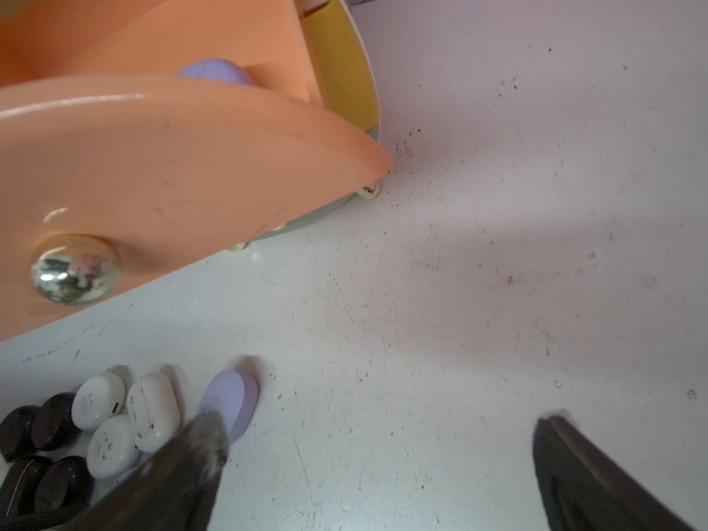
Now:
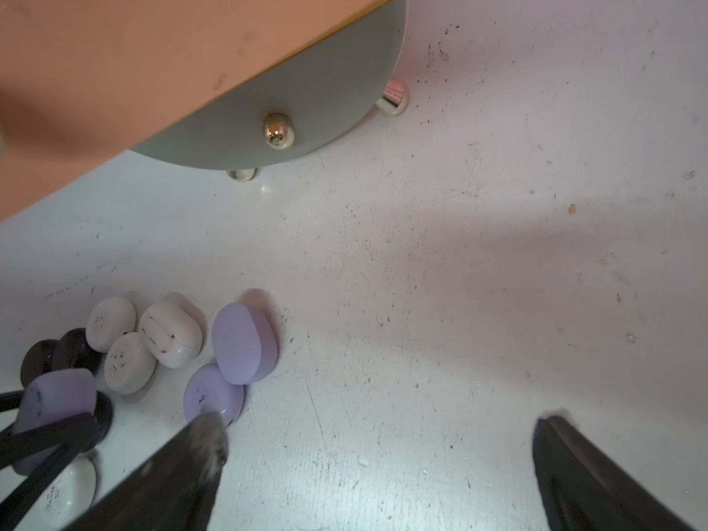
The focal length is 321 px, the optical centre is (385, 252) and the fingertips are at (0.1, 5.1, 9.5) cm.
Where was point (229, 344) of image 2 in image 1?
[220, 406]
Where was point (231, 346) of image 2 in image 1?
[222, 407]
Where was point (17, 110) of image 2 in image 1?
[126, 251]
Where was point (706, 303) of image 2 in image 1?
[608, 355]
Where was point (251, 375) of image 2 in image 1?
[241, 432]
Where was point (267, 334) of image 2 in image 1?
[255, 394]
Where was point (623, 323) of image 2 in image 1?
[551, 373]
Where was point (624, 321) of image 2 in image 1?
[552, 371]
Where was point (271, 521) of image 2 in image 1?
out of view
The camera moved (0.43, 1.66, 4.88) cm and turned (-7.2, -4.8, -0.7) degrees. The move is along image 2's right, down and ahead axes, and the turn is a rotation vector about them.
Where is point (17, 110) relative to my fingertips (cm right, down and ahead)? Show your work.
Match in image 1: (126, 251)
Lens distortion: small
With the camera's turn undone = (126, 251) rotated by (7.2, 4.8, 0.7) degrees = (166, 209)
Shift in x = 166 − 17 = 149 px
Pixels from centre = 166 − 385 = -219 px
Depth = (focal length × move right − pixels from centre × move ahead) / shift = (321 × 0.43 − (-219) × 4.88) / 149 = (138.03 − (-1068.72)) / 149 = 1206.75 / 149 = 8.1 cm
Right of the camera ≈ -9.3 cm
Down from the camera ≈ -3.4 cm
From the fingertips = (right, down, depth) − fingertips = (-9.3, -3.4, 8.1) − (0.1, 5.1, 9.5) = (-9.4, -8.5, -1.4) cm
Between the fingers? no
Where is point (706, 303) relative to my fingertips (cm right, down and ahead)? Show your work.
Match in image 1: (608, 355)
Lens distortion: small
With the camera's turn undone = (608, 355) rotated by (7.2, 4.8, 0.7) degrees = (641, 320)
Shift in x = 641 − 706 = -65 px
Pixels from centre = 641 − 385 = 256 px
Depth = (focal length × move right − pixels from centre × move ahead) / shift = (321 × 0.43 − 256 × 4.88) / (-65) = (138.03 − 1249.28) / (-65) = -1111.25 / (-65) = 17.1 cm
Right of the camera ≈ 17.2 cm
Down from the camera ≈ 2.6 cm
From the fingertips = (right, down, depth) − fingertips = (17.2, 2.6, 17.1) − (0.1, 5.1, 9.5) = (17.1, -2.5, 7.6) cm
Between the fingers? no
